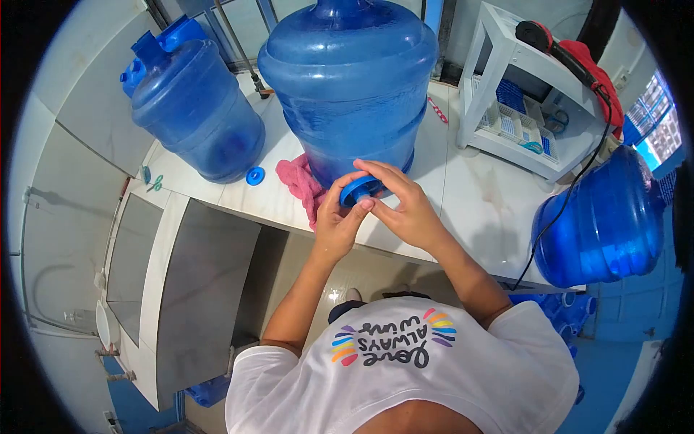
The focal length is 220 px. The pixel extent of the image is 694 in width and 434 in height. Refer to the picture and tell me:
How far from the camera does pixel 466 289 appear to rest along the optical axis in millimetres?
288

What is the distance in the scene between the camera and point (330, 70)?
19.3 cm

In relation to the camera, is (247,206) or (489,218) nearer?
(489,218)

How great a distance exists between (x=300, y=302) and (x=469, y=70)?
762 millimetres

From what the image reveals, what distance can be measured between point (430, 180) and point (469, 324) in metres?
0.38

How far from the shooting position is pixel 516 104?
0.48 m

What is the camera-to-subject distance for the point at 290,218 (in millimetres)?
530

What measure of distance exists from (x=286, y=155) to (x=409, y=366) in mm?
558

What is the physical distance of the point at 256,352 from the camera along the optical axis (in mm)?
257

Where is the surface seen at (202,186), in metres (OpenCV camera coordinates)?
(-0.481, -0.096, 0.592)

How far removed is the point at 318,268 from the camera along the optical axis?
303 millimetres

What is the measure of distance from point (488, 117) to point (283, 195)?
0.59m

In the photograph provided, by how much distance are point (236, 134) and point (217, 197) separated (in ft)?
0.64

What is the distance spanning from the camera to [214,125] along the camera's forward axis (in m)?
0.40

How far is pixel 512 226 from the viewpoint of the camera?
487 millimetres

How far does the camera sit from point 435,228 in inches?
10.08

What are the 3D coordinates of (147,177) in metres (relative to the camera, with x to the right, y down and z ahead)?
(-0.887, -0.171, 0.644)

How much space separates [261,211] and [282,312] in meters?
0.30

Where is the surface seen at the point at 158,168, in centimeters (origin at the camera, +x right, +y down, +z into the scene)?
(-80.1, -19.8, 64.4)
